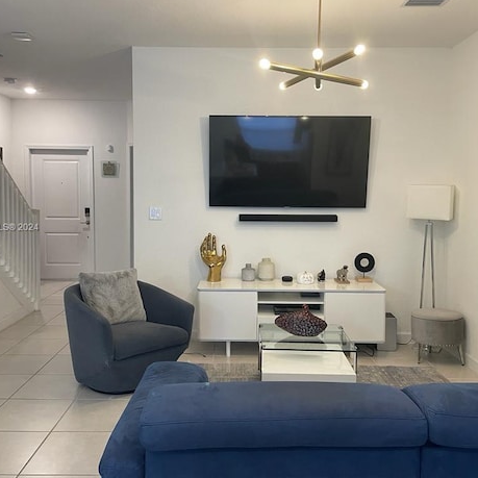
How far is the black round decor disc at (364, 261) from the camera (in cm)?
461.7
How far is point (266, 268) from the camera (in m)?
4.539
